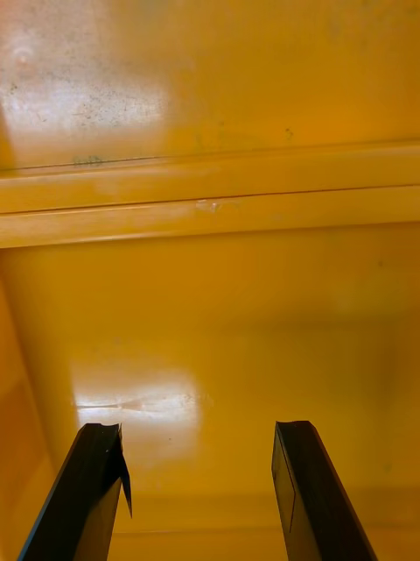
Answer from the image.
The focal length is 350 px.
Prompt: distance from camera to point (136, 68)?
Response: 18.9 cm.

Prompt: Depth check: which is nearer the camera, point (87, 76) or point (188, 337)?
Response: Point (87, 76).

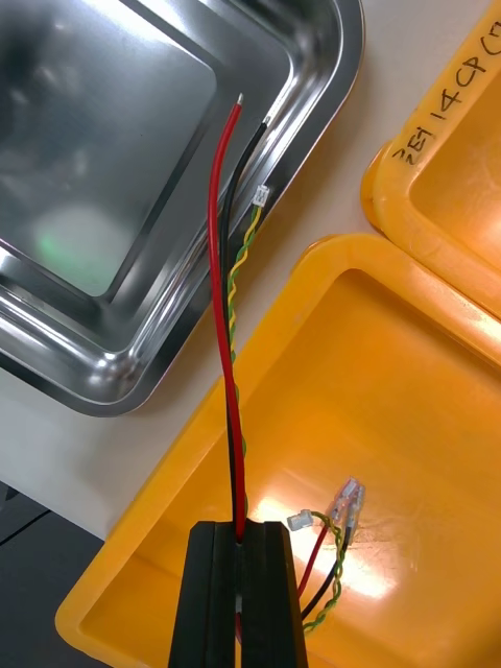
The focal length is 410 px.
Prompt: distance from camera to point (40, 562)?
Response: 80.9 cm.

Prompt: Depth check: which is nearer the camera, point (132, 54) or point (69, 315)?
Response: Point (132, 54).

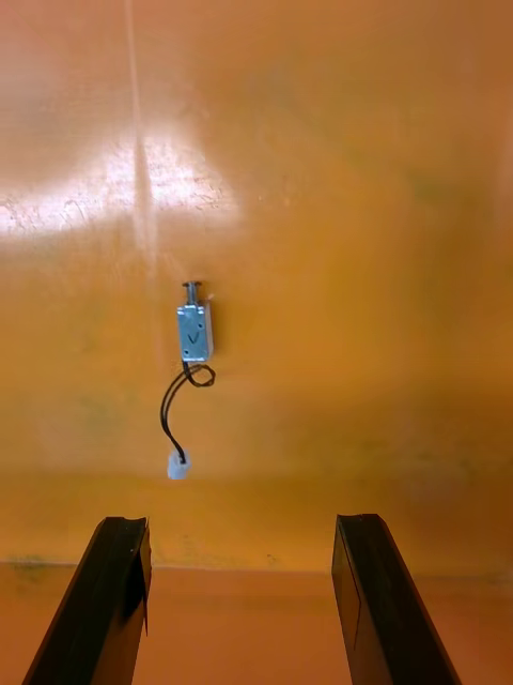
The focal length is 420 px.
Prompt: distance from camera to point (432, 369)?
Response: 16.1 cm.

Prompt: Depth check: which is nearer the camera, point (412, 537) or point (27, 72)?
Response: Point (27, 72).

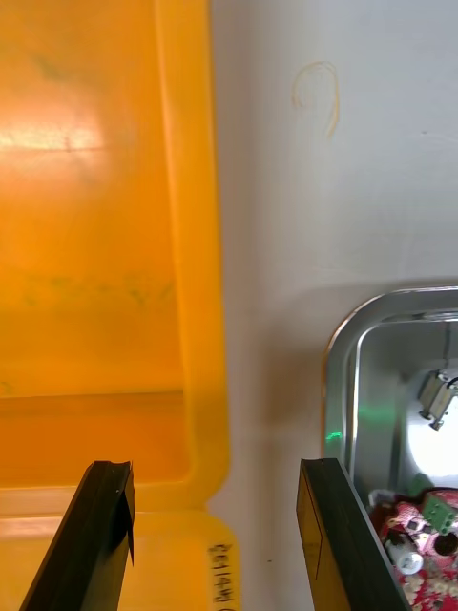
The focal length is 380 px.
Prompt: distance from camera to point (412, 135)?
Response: 18.1 cm.

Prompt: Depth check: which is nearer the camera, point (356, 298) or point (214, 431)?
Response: Point (214, 431).

